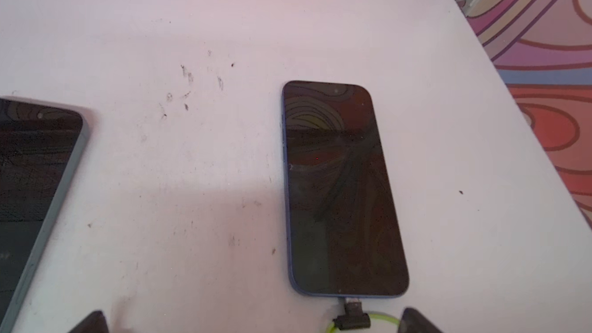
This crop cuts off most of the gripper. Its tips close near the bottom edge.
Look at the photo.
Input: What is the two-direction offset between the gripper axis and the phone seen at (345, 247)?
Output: right 5.3cm, down 3.8cm
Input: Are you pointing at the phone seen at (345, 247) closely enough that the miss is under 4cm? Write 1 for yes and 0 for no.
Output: 0
